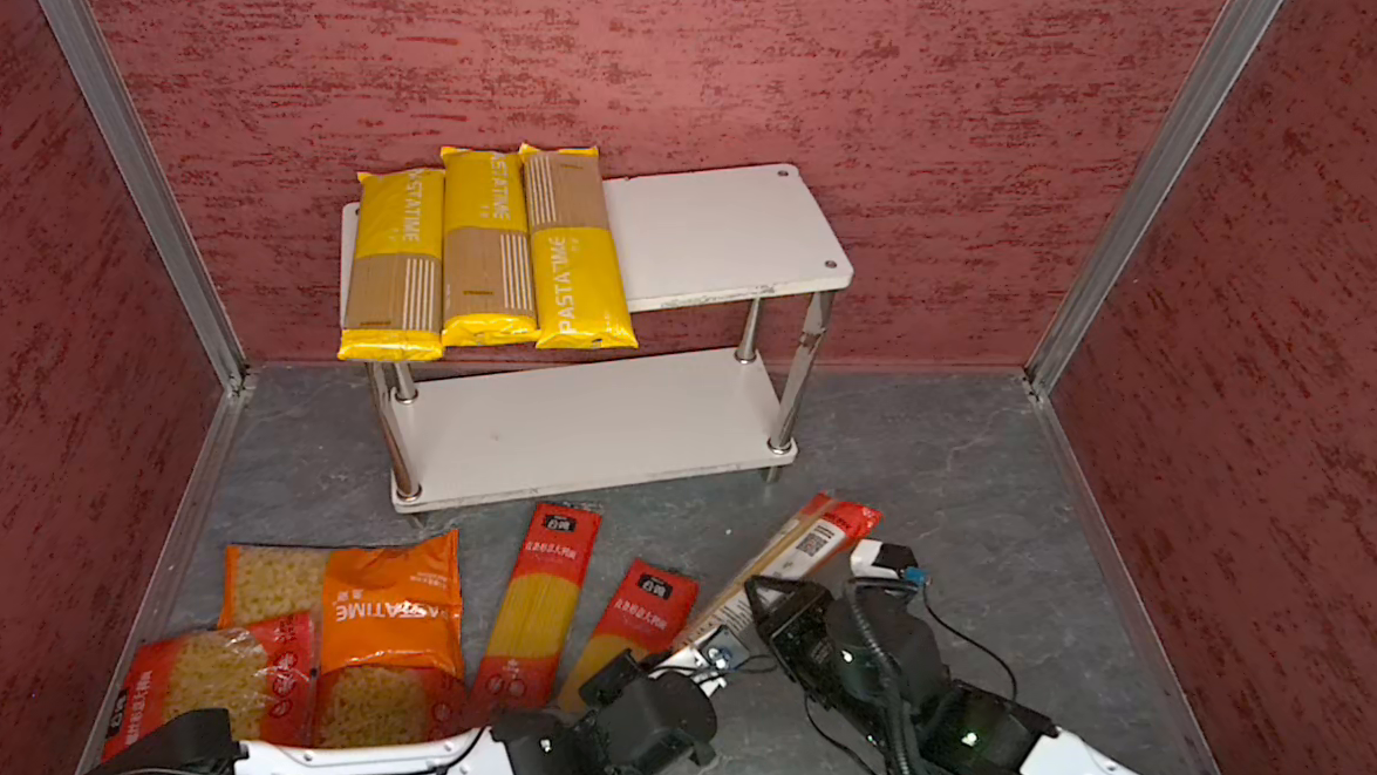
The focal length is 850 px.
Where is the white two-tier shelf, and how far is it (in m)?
(754, 235), 0.871 m
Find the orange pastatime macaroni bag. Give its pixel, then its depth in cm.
(397, 595), 93.1 cm
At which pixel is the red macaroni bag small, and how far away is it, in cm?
(259, 674), 86.5 cm
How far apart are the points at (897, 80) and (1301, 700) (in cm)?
74.2
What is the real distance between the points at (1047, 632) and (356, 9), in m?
1.02
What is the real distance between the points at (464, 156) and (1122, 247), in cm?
83.2
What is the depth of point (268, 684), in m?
0.86
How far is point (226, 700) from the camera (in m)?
0.85
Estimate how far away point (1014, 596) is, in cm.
100.3
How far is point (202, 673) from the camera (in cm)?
88.7
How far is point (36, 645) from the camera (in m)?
0.85
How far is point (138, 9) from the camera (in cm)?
88.0
